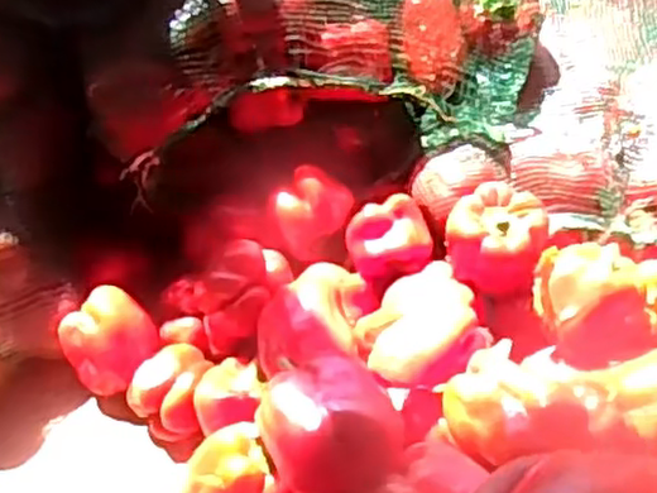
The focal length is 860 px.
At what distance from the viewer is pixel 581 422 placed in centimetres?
70.3

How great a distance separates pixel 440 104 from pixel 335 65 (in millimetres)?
128

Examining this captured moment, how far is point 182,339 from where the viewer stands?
917 millimetres

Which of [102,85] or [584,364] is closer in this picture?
[584,364]

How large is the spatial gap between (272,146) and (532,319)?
0.352 meters

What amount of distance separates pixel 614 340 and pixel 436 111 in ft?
1.053

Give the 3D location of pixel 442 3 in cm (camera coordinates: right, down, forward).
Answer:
(12.9, -27.5, 96.8)

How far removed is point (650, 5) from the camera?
3.468 feet

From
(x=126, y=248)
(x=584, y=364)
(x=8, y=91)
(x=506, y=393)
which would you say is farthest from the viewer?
(x=126, y=248)

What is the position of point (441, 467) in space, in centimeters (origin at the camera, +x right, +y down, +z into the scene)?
(8.9, 17.4, 67.5)

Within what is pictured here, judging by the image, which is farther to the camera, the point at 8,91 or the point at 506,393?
the point at 8,91

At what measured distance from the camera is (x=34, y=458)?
36.67 inches

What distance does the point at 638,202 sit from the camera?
3.026 feet

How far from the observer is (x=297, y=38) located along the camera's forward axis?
904mm

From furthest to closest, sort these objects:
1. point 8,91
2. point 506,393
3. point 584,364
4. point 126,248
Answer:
point 126,248 → point 8,91 → point 584,364 → point 506,393

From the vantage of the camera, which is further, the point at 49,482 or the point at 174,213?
the point at 174,213

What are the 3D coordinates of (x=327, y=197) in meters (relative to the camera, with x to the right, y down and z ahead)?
(-0.001, -0.053, 0.931)

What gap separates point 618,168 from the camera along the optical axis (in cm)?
92.5

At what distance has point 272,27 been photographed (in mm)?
901

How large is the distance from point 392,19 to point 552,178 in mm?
247

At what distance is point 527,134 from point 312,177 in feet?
0.816

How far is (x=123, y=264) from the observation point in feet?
3.288

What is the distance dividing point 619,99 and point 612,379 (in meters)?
0.347
